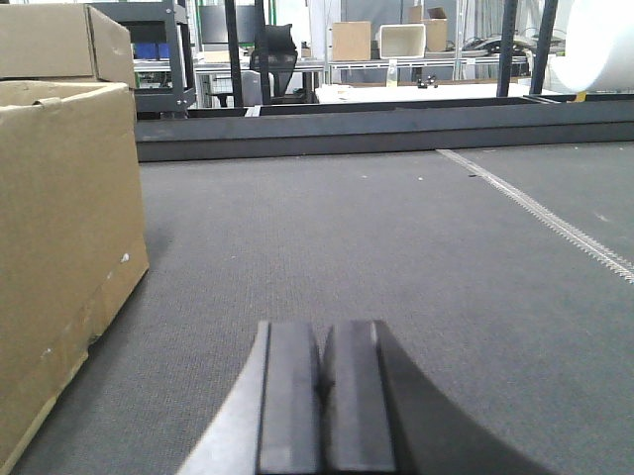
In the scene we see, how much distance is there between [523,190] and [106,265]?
1.958 ft

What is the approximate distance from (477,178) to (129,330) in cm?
60.1

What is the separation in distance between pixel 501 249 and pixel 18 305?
458 mm

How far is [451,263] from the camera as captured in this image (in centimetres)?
51.6

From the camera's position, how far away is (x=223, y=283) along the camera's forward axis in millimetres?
486

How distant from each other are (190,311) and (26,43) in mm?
722

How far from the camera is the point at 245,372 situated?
9.3 cm

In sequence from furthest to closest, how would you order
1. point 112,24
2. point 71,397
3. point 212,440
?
point 112,24, point 71,397, point 212,440

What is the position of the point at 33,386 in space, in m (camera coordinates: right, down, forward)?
(-0.171, 0.100, 0.299)

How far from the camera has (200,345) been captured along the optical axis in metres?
0.39

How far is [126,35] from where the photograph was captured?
3.314 feet

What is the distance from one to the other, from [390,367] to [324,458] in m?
0.02

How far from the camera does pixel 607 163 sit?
2.855ft

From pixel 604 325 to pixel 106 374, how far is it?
392mm

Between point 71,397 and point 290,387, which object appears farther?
point 71,397

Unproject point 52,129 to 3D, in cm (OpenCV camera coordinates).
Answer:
(-17.0, -6.0, 32.0)

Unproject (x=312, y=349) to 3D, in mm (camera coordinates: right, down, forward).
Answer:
(-1, 25, 97)

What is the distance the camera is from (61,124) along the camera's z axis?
0.33m

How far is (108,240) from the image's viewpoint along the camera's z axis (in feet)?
1.34

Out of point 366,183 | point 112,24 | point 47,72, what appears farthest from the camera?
point 112,24

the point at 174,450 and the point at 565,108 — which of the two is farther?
the point at 565,108

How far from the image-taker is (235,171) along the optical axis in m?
0.88

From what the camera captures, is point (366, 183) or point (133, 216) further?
point (366, 183)
